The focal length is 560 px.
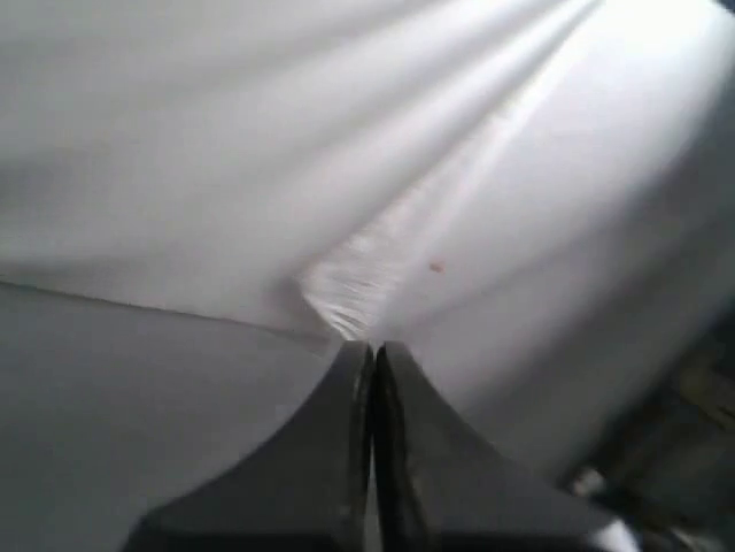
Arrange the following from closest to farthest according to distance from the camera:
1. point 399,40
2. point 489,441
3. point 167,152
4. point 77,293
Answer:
point 399,40 → point 167,152 → point 77,293 → point 489,441

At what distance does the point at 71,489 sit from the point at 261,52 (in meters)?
0.82

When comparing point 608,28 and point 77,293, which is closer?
point 608,28

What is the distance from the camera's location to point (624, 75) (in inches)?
33.76

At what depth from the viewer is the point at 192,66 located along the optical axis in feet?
2.74

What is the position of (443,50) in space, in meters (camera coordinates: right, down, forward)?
(0.111, -0.293, 0.822)

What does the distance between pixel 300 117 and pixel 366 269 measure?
25.4 cm

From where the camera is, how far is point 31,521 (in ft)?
3.37

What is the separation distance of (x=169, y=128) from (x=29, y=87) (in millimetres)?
211

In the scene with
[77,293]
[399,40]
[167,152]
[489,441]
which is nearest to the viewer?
[399,40]

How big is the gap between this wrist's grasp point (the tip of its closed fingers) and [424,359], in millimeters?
864

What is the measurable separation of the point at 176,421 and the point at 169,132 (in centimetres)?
49.1

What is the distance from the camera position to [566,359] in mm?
972

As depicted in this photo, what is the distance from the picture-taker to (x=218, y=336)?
950mm

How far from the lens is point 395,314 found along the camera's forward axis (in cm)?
94.2

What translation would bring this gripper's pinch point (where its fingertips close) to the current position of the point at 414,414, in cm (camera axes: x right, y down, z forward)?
(0.5, -1.0, -3.6)

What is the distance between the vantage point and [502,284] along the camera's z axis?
93.7 cm

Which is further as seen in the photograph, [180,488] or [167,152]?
[180,488]

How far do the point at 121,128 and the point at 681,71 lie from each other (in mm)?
847

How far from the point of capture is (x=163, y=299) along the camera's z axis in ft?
3.05

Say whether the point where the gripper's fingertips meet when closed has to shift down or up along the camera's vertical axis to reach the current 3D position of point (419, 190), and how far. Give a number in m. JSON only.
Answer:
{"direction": "up", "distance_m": 0.131}

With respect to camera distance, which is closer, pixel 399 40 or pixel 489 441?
pixel 399 40

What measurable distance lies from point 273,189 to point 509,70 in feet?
1.30

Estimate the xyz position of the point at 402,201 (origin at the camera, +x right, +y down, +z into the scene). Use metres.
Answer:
(0.056, -0.080, 0.884)

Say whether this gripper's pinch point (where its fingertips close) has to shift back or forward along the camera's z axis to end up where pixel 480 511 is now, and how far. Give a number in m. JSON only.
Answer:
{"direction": "back", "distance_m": 0.064}

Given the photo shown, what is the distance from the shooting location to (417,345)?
3.148 ft

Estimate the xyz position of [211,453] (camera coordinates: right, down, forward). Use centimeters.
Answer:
(-27.3, 35.3, 100.3)
